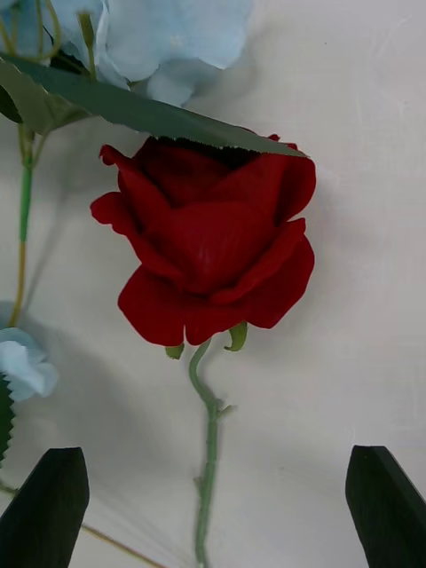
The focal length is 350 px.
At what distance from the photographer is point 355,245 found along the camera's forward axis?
160mm

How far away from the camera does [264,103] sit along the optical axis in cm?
15.6

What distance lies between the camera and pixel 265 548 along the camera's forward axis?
21.1cm

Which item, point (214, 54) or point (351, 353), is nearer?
point (214, 54)

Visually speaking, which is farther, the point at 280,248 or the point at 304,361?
the point at 304,361

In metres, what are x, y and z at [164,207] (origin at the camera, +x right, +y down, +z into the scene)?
(-0.015, -0.026, 0.116)

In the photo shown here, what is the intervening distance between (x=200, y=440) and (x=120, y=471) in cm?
6.3

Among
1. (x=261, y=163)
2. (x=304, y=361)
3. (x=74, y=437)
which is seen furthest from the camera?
(x=74, y=437)

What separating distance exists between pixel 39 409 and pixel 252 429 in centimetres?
14.0

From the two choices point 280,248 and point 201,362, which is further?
point 201,362

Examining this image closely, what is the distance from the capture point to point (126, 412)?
21.2 cm

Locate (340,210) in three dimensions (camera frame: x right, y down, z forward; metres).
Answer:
(0.060, -0.034, 0.158)

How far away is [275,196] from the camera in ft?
0.397

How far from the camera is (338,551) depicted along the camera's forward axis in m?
0.199

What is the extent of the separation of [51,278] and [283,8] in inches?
6.96

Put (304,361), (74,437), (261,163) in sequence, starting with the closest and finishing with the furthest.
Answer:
(261,163) < (304,361) < (74,437)

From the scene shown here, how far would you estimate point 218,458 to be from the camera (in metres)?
0.204

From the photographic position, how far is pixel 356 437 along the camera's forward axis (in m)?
0.181

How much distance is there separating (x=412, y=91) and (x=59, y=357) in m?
0.227

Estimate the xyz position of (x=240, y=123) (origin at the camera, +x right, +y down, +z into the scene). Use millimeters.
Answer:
(15, -74, 160)

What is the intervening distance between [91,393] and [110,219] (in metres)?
0.136

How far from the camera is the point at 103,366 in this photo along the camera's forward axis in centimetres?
20.9
